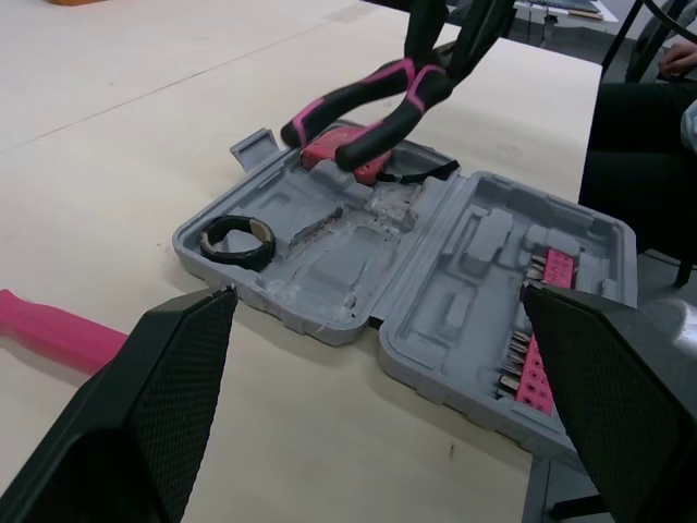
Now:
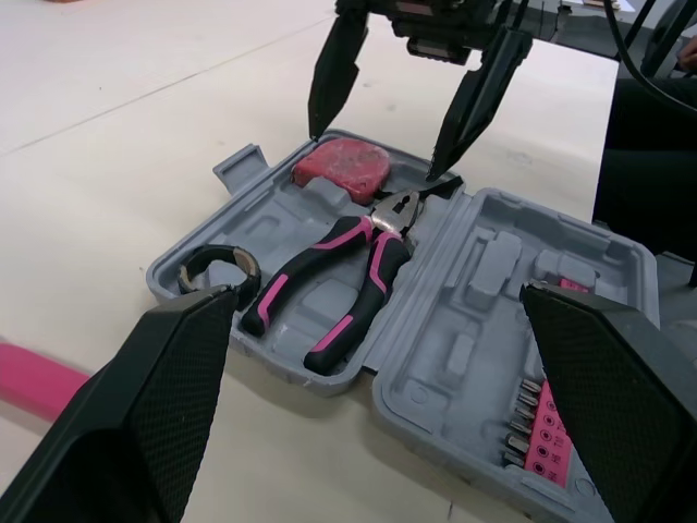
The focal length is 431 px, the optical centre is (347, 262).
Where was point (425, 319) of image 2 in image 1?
[425, 280]
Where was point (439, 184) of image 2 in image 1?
[437, 167]
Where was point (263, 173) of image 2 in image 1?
[273, 156]
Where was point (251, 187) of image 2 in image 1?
[263, 167]
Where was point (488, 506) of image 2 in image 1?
[483, 436]
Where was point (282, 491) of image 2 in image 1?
[299, 423]
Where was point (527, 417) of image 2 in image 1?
[518, 362]
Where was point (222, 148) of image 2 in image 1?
[233, 136]
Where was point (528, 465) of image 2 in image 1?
[519, 398]
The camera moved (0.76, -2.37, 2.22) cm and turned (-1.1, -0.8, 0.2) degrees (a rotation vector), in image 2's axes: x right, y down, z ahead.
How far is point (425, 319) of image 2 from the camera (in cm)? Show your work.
Same point in image 1: (425, 280)
Lens distortion: small
Corrected for the turn = (425, 280) rotated by (1.1, 0.8, -0.2) degrees = (431, 271)
Disparity in y = 271 - 319 = -48 px
Pixels from centre = 271 - 262 = 9 px
Depth = (focal length * move down - pixels from centre * move ahead) / disparity = (431 * (-2.37) - 9 * 2.22) / (-48) = (-1021.47 - 19.98) / (-48) = -1041.45 / (-48) = 21.7 cm
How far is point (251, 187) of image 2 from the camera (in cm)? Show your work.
Same point in image 1: (263, 167)
Lens distortion: small
Corrected for the turn = (263, 167) rotated by (1.1, 0.8, -0.2) degrees = (269, 159)
Disparity in y = 159 - 187 = -28 px
Pixels from centre = 159 - 262 = -103 px
Depth = (focal length * move down - pixels from centre * move ahead) / disparity = (431 * (-2.37) - (-103) * 2.22) / (-28) = (-1021.47 - (-228.66)) / (-28) = -792.81 / (-28) = 28.3 cm
